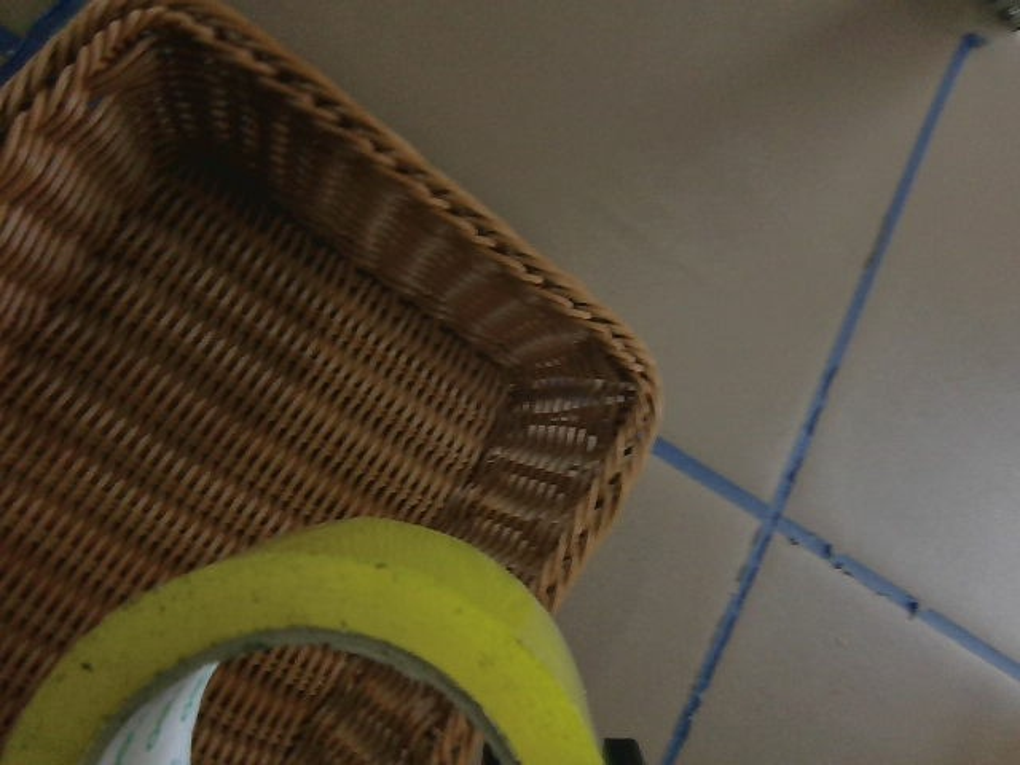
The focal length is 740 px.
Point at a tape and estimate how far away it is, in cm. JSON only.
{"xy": [373, 612], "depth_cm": 14.4}
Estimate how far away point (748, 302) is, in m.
0.407
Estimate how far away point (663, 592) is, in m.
0.386
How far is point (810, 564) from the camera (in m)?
0.423
